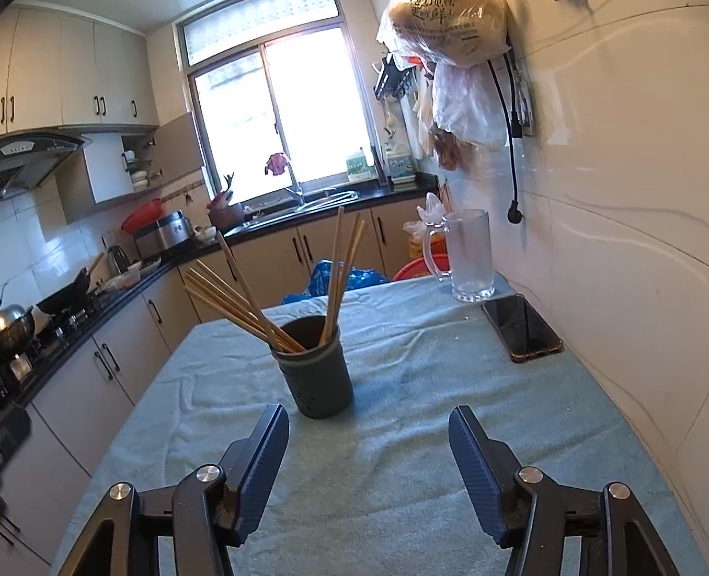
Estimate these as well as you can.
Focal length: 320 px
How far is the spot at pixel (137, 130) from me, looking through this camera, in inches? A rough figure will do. Depth: 61in.
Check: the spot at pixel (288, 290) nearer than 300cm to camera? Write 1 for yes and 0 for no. 1
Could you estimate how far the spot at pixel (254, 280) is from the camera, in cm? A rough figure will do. About 162cm from the camera.
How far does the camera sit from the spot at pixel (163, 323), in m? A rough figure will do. I'd say 1.38m.
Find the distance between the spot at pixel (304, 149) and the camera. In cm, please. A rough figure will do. Looks like 196cm.
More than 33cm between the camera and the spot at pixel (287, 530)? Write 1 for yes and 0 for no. 0
